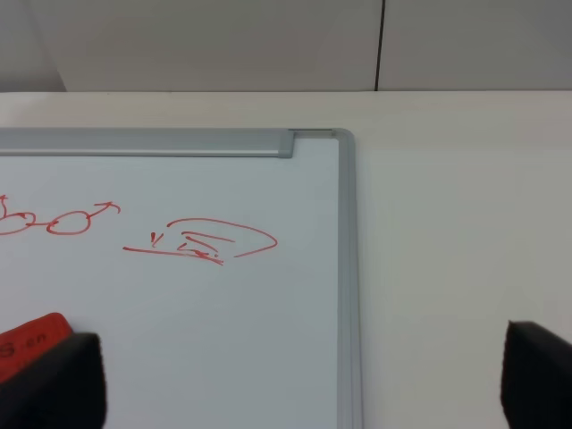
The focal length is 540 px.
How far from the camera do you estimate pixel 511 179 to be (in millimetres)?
529

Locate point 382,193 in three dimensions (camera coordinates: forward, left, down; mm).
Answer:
(522, -91, -21)

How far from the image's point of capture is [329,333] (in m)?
0.421

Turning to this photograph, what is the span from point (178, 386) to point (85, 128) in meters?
0.329

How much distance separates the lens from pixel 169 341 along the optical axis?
1.385 ft

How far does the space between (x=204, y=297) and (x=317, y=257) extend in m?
0.102

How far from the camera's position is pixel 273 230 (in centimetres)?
49.4

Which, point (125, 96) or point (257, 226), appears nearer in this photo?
point (257, 226)

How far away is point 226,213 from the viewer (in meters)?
0.510

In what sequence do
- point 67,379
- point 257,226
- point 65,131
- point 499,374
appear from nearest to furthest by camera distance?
1. point 67,379
2. point 499,374
3. point 257,226
4. point 65,131

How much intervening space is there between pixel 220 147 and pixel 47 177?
0.571 feet

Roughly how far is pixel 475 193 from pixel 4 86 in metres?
0.560

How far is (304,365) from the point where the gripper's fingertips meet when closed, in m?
0.296

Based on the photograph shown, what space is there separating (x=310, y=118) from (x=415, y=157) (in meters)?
0.125

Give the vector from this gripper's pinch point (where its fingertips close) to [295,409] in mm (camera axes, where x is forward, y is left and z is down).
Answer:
(262, -3, 106)

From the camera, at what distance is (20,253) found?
0.486 meters

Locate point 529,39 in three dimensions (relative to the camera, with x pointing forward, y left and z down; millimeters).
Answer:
(579, -254, -186)

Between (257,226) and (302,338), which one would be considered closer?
(302,338)

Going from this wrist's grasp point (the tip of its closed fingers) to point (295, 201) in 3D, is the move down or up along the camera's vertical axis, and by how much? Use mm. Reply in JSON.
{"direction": "up", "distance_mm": 43}

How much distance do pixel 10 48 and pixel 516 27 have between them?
1.829 feet

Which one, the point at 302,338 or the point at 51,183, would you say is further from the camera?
the point at 51,183

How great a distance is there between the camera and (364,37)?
588 millimetres

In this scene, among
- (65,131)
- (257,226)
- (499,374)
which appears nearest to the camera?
(499,374)

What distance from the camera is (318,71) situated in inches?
24.43

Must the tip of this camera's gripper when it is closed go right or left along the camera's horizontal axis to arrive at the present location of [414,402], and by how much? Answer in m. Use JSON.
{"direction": "right", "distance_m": 0.086}

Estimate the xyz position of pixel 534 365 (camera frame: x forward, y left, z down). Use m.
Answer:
(0.104, -0.047, 0.028)

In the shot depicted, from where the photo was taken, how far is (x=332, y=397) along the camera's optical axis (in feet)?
1.272
